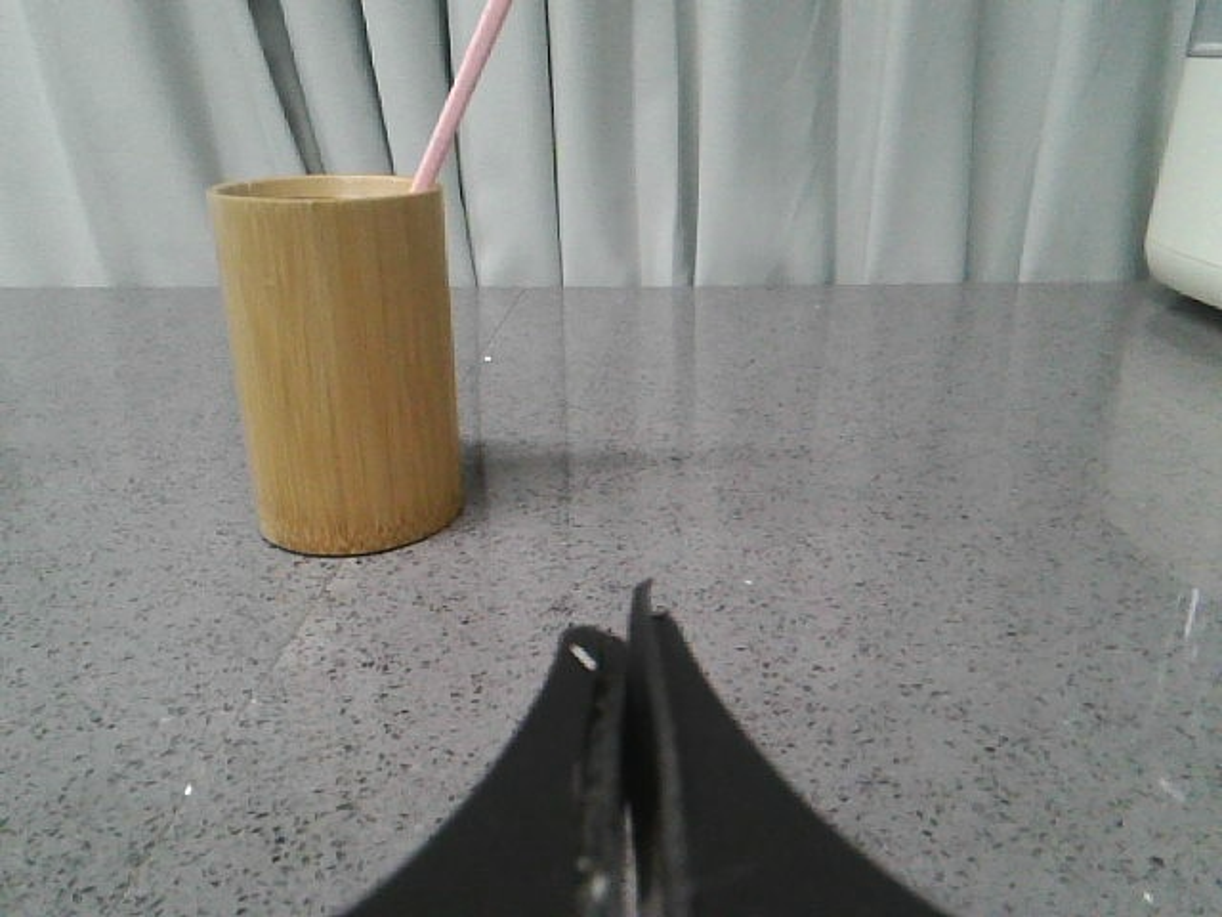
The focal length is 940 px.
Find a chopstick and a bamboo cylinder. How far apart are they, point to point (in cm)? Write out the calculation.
Chopstick: pixel (463, 92), depth ≈ 32.9 cm
Bamboo cylinder: pixel (346, 365), depth ≈ 32.4 cm
Gap in the image plane ≈ 10.3 cm
Depth gap = 32.9 - 32.4 = 0.5 cm
Straight-line distance = sqrt(gap in the image plane^2 + depth gap^2) = sqrt(10.3^2 + 0.5^2) = 10.3 cm
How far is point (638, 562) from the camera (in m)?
0.345
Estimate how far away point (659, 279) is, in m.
0.768
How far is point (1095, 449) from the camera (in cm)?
43.2
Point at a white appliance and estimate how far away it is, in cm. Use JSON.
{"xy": [1188, 161], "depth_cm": 60.0}
